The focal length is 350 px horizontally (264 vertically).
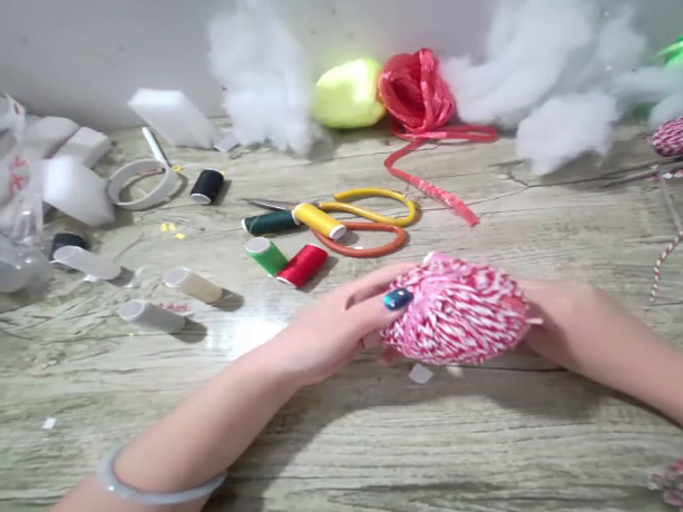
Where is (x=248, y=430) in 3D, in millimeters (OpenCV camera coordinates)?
(-59, 146, 213)

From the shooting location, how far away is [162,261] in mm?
381

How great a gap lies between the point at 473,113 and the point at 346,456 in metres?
0.45

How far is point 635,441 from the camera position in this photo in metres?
0.19

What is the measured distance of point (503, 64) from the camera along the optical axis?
377 mm

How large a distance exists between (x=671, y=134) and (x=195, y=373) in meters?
0.52

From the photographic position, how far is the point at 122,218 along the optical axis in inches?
17.29

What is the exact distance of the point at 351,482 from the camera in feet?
0.70

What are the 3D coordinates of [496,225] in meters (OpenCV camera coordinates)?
(0.147, -0.038, 0.326)

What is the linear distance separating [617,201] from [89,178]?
0.57 meters

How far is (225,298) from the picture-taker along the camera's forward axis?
1.099 feet

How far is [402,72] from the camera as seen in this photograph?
384 mm

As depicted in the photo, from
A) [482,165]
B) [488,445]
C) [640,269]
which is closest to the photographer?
[488,445]

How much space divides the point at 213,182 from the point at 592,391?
0.45m

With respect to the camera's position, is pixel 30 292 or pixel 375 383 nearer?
pixel 375 383

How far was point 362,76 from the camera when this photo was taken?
1.376 feet

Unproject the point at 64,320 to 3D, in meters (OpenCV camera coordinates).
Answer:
(-0.266, 0.085, 0.360)

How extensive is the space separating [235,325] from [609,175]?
0.41m

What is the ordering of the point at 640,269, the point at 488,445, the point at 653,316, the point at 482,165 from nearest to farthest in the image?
1. the point at 488,445
2. the point at 653,316
3. the point at 640,269
4. the point at 482,165

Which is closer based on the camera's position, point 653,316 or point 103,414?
point 653,316

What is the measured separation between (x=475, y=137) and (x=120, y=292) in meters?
0.43

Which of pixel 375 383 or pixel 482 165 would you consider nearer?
pixel 375 383

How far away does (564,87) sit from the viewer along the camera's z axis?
1.121 feet
